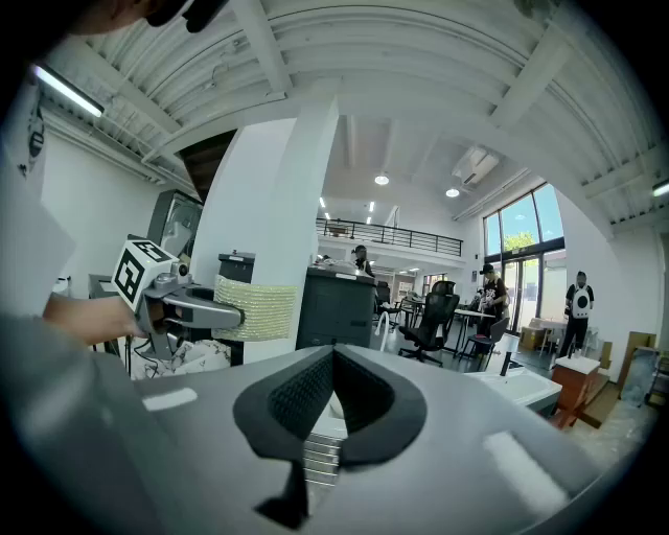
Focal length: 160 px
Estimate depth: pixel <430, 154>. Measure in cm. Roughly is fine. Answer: 408cm
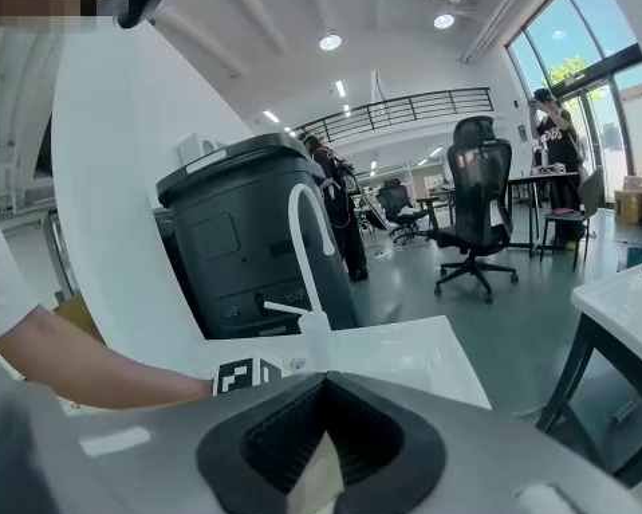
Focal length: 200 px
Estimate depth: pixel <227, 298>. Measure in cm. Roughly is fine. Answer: 63cm
